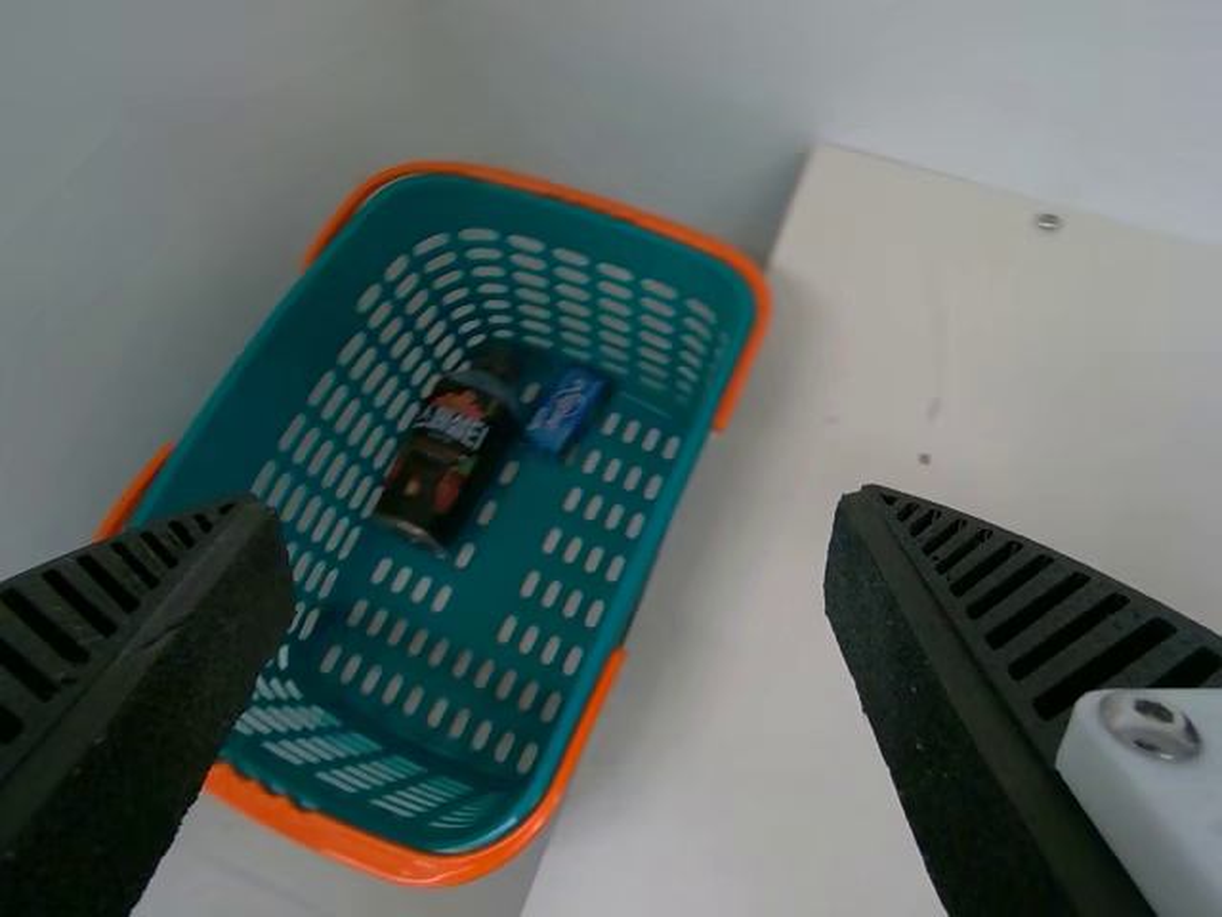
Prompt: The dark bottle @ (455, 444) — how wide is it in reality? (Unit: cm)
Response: Approx. 7.1 cm

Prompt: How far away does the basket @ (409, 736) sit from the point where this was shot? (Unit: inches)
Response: Approx. 20.5 in

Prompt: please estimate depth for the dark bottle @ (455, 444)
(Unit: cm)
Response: Approx. 54.5 cm

